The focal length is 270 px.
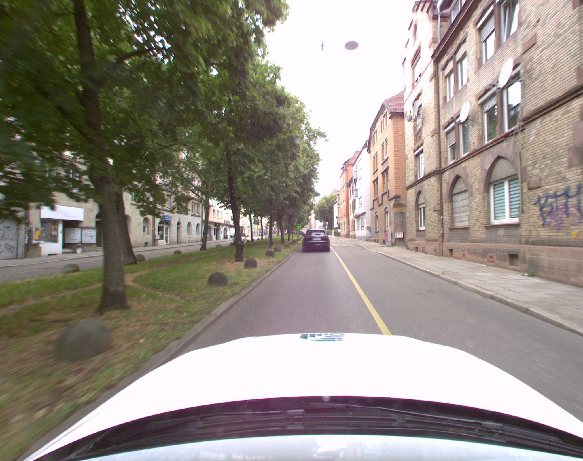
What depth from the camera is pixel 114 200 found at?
5.49 metres

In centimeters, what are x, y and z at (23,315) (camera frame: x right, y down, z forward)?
(-453, 143, 521)

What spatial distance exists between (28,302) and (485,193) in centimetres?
1438

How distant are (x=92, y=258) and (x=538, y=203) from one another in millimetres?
24632

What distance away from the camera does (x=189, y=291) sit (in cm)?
677

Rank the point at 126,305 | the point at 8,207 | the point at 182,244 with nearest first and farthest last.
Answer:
the point at 8,207
the point at 126,305
the point at 182,244

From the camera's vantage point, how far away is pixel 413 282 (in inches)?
310

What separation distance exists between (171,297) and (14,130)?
3646mm

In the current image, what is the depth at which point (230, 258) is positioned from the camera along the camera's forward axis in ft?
45.6

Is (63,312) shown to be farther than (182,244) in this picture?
No

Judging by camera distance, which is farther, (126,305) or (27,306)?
(27,306)

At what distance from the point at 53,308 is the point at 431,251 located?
51.3ft

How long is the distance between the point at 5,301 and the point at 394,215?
897 inches

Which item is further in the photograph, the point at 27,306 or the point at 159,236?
the point at 159,236

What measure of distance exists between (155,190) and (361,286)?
5774mm

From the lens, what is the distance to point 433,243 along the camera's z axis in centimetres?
1471

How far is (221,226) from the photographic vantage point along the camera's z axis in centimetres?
5627

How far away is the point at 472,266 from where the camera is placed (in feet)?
32.7

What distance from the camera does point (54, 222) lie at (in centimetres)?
2182

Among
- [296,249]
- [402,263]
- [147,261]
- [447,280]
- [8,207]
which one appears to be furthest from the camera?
[296,249]

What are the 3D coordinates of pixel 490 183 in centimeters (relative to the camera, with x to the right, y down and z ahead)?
(802, -186, 1026)

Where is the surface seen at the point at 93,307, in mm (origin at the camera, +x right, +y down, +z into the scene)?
(-3597, 1409, 5497)

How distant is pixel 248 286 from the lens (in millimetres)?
7316
